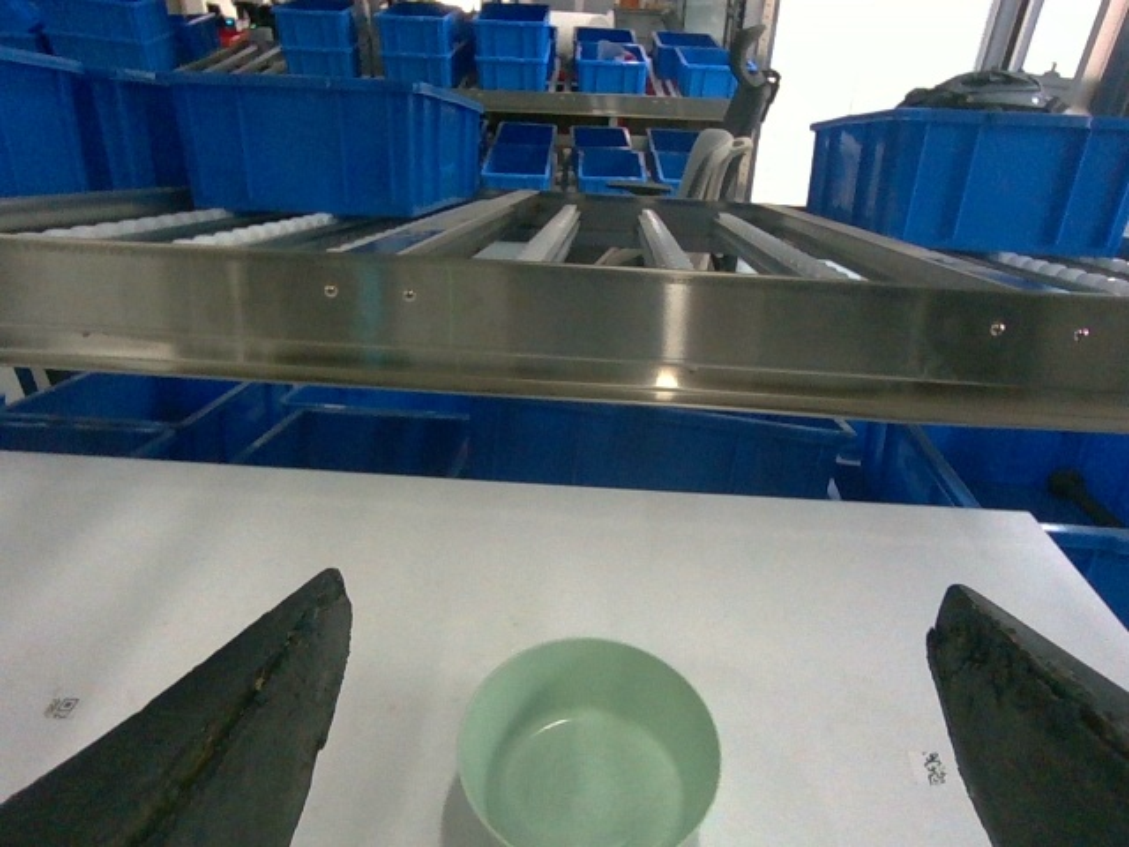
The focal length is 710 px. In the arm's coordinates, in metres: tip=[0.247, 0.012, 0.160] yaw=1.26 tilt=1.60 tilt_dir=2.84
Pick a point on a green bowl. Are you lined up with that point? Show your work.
Green bowl: pixel (591, 747)
Going straight down, the gripper lands: below the picture
Error right in the picture ≈ 0.004 m
Error up in the picture ≈ 0.171 m
Picture right, in the arm's axes = (cos(yaw), sin(yaw)) = (cos(1.26), sin(1.26)) = (0.306, 0.952)
Picture up, in the arm's axes = (-sin(yaw), cos(yaw)) = (-0.952, 0.306)
Move = error right × picture right + error up × picture up = 0.004 × (0.306, 0.952) + 0.171 × (-0.952, 0.306) = (-0.162, 0.056) m
Goal = tip + move = (0.247, 0.012) + (-0.162, 0.056) = (0.085, 0.068) m
Length of the move = √((-0.162)² + 0.056²) = 0.171 m
Lined up (within 0.02 m)? 0.171 ≥ 0.02, so no
